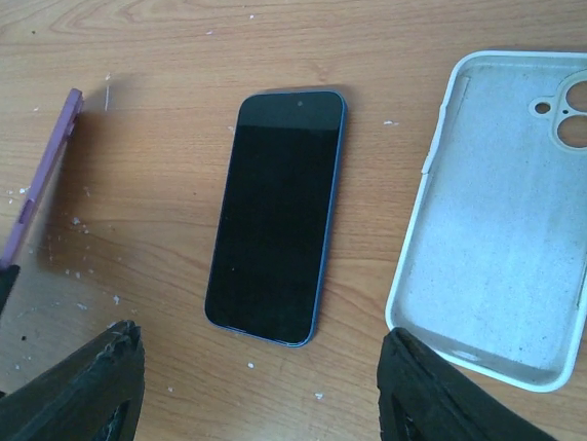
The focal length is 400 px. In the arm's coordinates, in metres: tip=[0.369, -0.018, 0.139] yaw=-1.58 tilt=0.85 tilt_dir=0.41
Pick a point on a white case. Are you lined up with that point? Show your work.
White case: pixel (490, 279)
Spot straight below the gripper: (369, 326)
Error right in the image ≈ 0.058 m
Error up in the image ≈ 0.021 m
Image right, in the arm's axes = (cos(yaw), sin(yaw)) = (cos(-1.58), sin(-1.58)) = (-0.009, -1.000)
Image up, in the arm's axes = (-sin(yaw), cos(yaw)) = (1.000, -0.009)
Move = error right · image right + error up · image up = 0.058 · (-0.009, -1.000) + 0.021 · (1.000, -0.009) = (0.020, -0.058) m
Goal = tip + move = (0.369, -0.018) + (0.020, -0.058) = (0.389, -0.076) m
Distance to move = √(0.020² + (-0.058)²) = 0.061 m
Lined up (within 0.02 m)? 0.061 ≥ 0.02, so no
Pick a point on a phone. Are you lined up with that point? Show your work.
Phone: pixel (266, 277)
Spot straight below the gripper: (369, 326)
Error right in the image ≈ -0.055 m
Error up in the image ≈ 0.026 m
Image right, in the arm's axes = (cos(yaw), sin(yaw)) = (cos(-1.58), sin(-1.58)) = (-0.009, -1.000)
Image up, in the arm's axes = (-sin(yaw), cos(yaw)) = (1.000, -0.009)
Move = error right · image right + error up · image up = -0.055 · (-0.009, -1.000) + 0.026 · (1.000, -0.009) = (0.026, 0.055) m
Goal = tip + move = (0.369, -0.018) + (0.026, 0.055) = (0.395, 0.037) m
Distance to move = √(0.026² + 0.055²) = 0.061 m
Lined up (within 0.02 m)? 0.061 ≥ 0.02, so no
